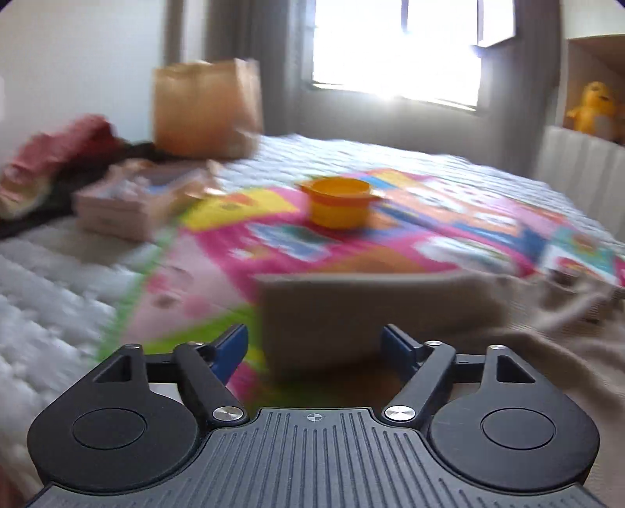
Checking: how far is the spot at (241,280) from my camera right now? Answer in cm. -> approximately 32.9 centimeters
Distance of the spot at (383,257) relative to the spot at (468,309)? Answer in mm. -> approximately 143 millimeters
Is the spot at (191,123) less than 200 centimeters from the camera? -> yes
